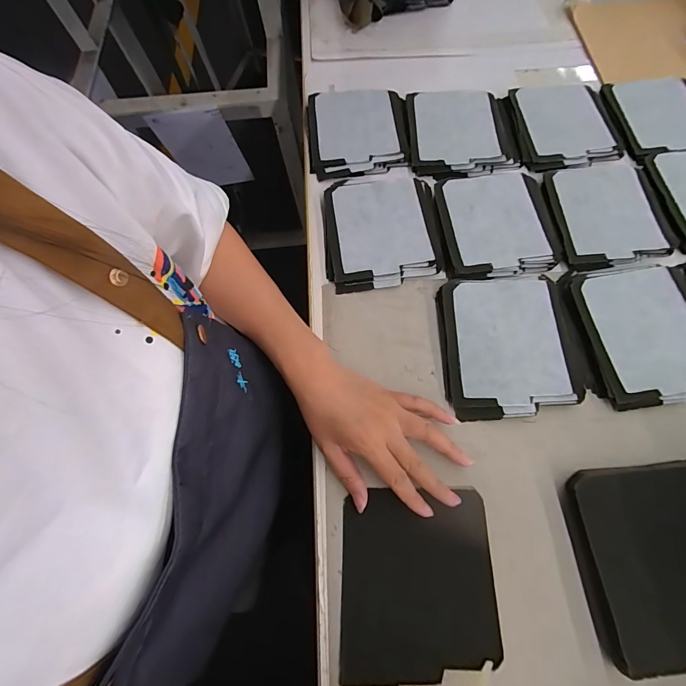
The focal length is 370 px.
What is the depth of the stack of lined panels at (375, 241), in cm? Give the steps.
Opposite edges: (324, 232), (439, 232)
Real size ≈ 14.1 cm
Size in the image = 439 - 324 = 115 px
Depth = focal length × real size / size in the image = 370 × 14.1 / 115 = 45.4 cm
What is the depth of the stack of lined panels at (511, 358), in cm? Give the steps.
Opposite edges: (441, 348), (578, 349)
Real size ≈ 14.8 cm
Size in the image = √((578 - 441)² + (349 - 348)²) = 137 px
Depth = focal length × real size / size in the image = 370 × 14.8 / 137 = 40.0 cm
